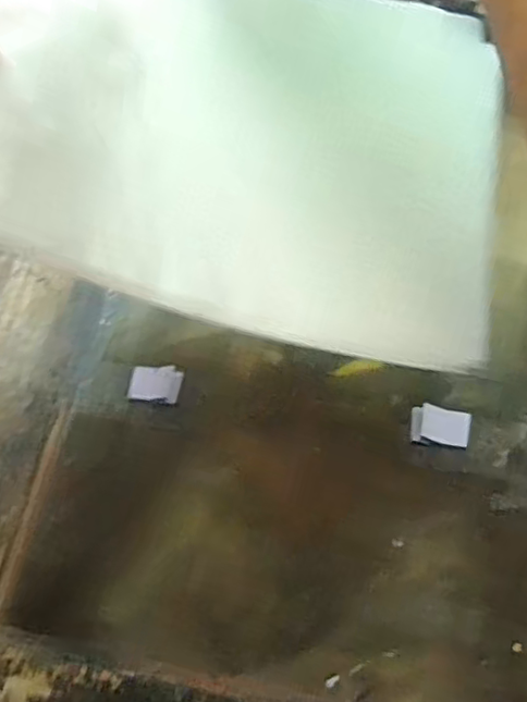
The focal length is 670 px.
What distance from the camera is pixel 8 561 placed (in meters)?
0.504

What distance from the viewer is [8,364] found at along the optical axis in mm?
566

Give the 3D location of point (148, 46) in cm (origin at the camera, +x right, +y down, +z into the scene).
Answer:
(-7.1, -19.4, 44.4)

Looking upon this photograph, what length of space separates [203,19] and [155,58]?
52mm

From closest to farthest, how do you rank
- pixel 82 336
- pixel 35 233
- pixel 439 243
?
1. pixel 35 233
2. pixel 439 243
3. pixel 82 336

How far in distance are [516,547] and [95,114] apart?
0.395 metres

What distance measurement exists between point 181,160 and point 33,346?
8.84 inches

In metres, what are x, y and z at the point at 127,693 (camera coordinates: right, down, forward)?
(-0.092, 0.238, 0.459)

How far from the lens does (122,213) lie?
15.89 inches

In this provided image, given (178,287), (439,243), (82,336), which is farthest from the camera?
(82,336)

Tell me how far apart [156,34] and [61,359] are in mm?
258

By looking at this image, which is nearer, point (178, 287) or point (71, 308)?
point (178, 287)

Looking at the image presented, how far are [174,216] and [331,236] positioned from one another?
10.6 centimetres

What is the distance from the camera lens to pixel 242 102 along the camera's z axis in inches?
18.29

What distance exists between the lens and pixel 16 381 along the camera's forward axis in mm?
559

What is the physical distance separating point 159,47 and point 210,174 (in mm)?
89

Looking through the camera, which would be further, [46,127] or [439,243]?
[439,243]

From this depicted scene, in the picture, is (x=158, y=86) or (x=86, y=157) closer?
(x=86, y=157)

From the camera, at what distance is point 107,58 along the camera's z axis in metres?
0.426

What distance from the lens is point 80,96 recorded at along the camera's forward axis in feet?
1.333

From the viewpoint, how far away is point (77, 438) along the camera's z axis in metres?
0.546

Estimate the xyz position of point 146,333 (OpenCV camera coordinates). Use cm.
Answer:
(-9.8, -1.4, 58.4)

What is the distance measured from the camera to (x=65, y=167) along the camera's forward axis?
388 mm
